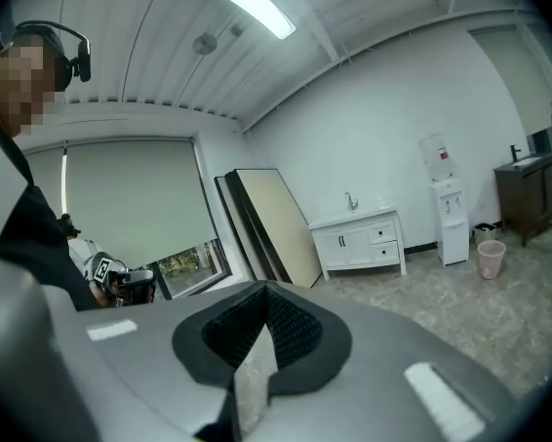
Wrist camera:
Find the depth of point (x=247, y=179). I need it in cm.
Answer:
185.7
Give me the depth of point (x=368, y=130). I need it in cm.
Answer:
152.3
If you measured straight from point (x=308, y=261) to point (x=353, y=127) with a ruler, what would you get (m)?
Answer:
1.926
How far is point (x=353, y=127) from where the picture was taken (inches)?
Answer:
63.4
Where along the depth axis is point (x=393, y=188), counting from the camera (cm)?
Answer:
157.2
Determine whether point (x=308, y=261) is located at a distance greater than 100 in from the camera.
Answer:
No.
